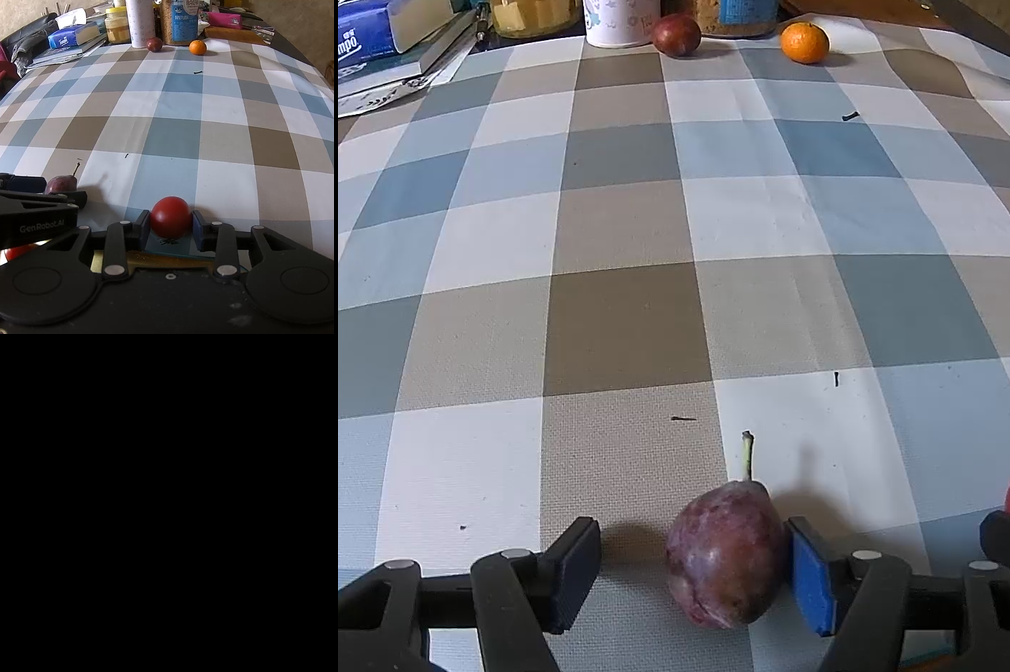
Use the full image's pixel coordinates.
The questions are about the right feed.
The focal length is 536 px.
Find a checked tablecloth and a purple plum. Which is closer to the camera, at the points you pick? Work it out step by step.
Checked tablecloth: pixel (614, 281), depth ≈ 22.7 cm
Purple plum: pixel (727, 554), depth ≈ 12.9 cm
Depths: 12.9 < 22.7
Closer: purple plum
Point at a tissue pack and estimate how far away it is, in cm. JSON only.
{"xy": [364, 31], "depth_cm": 33.5}
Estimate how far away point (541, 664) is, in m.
0.065
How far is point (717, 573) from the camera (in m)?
0.129
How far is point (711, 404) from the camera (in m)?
0.196
